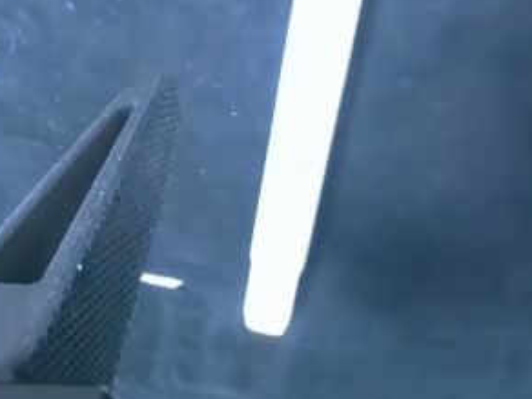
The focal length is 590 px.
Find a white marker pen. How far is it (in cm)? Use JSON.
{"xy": [314, 86], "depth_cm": 17.0}
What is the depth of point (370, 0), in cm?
15.9
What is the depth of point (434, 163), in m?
0.179
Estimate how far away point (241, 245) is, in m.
0.196
